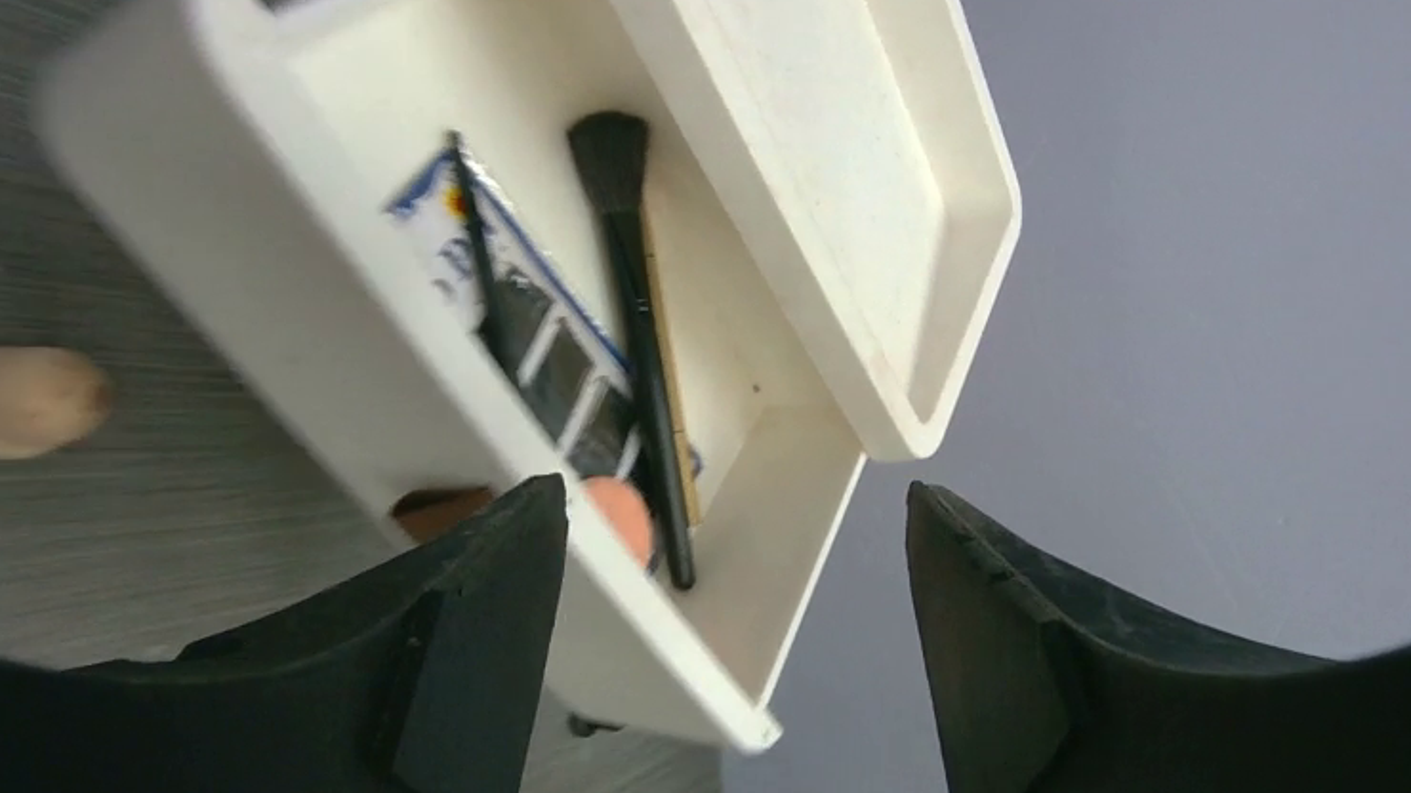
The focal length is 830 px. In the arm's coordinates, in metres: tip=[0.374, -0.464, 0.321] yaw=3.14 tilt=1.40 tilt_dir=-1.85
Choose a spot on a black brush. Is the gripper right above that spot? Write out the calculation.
Black brush: at (609, 136)
Going straight down, the gripper lands at: (48, 607)
Error right in the picture ≈ 0.065 m
Error up in the picture ≈ 0.169 m
Picture right, in the arm's axes = (cos(yaw), sin(yaw)) = (cos(3.14), sin(3.14)) = (-1.000, 0.002)
Picture up, in the arm's axes = (-sin(yaw), cos(yaw)) = (-0.002, -1.000)
Move = error right × picture right + error up × picture up = 0.065 × (-1.000, 0.002) + 0.169 × (-0.002, -1.000) = (-0.065, -0.169) m
Target = tip + move = (0.374, -0.464) + (-0.065, -0.169) = (0.309, -0.633) m
Length of the move = √((-0.065)² + (-0.169)²) = 0.181 m
Lined up (within 0.02 m)? 0.181 ≥ 0.02, so no
